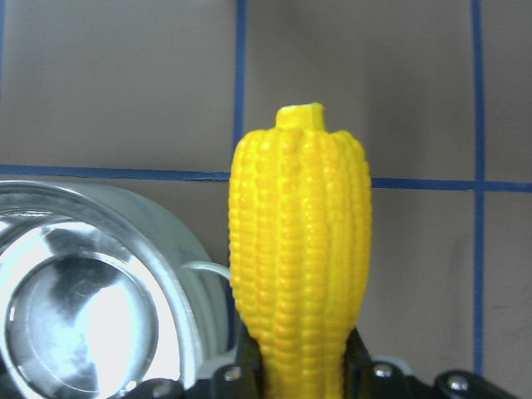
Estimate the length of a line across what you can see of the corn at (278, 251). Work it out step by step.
True size ≈ 4.9 cm
Edges: (230, 251), (369, 251)
Size in the image = 369 − 230 = 139 px
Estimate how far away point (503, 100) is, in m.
0.387
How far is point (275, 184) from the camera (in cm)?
12.5
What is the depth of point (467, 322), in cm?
37.6
